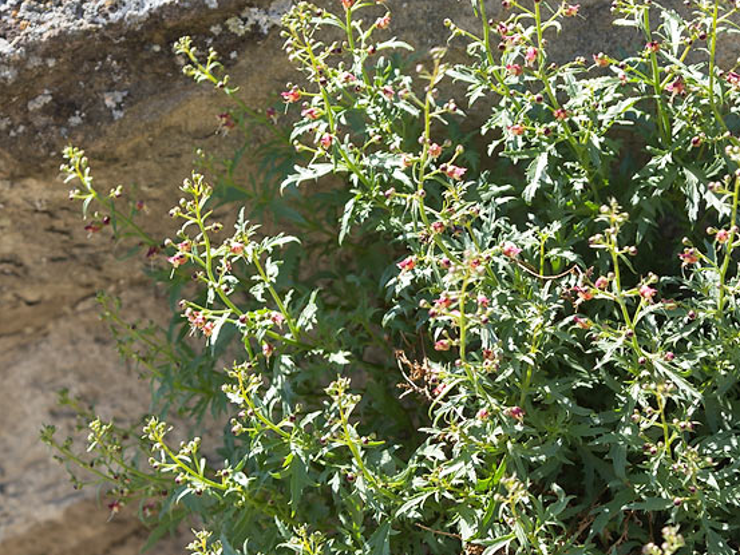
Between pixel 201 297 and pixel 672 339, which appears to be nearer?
pixel 672 339

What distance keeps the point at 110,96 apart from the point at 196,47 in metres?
0.23

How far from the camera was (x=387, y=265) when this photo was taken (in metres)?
2.99

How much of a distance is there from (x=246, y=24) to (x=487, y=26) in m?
0.54

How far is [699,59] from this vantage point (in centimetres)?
328

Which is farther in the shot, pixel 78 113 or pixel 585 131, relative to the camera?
pixel 78 113

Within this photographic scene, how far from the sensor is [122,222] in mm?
3100

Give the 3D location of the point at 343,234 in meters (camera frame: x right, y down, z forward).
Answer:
(-0.05, -0.08, 2.85)

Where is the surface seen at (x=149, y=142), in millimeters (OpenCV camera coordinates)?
(-503, -308, 3408)

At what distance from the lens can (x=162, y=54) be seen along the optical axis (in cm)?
327

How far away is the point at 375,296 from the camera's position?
3033 millimetres

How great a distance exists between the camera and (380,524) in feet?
9.03

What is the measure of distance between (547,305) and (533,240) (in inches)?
5.0

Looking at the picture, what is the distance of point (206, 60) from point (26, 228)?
0.75 meters

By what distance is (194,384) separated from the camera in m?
3.04

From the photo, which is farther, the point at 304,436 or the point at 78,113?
the point at 78,113

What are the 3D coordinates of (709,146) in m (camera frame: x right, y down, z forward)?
(0.65, -0.25, 2.87)

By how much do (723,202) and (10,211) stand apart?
5.80 feet

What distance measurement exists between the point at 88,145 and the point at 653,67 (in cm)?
128

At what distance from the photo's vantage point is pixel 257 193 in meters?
3.20

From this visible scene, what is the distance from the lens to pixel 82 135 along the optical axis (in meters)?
3.32
